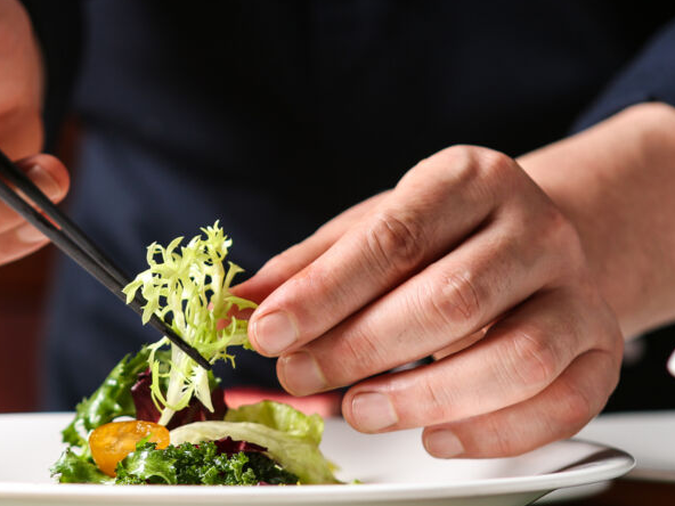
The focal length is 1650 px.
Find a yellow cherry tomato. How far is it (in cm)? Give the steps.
Position in the image: (123, 441)
Edge pixels: (92, 451), (165, 427)
Apparent size = sqrt((165 - 92)^2 + (451 - 427)^2) = 77 px
True size ≈ 2.7 cm
Distance from the camera = focal length * true size / apparent size = 1650 * 2.7 / 77 = 57.9 cm
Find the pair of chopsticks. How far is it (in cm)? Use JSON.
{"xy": [27, 204], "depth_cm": 59.4}
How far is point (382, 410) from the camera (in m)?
0.555
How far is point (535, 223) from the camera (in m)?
0.576
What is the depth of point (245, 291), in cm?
58.5
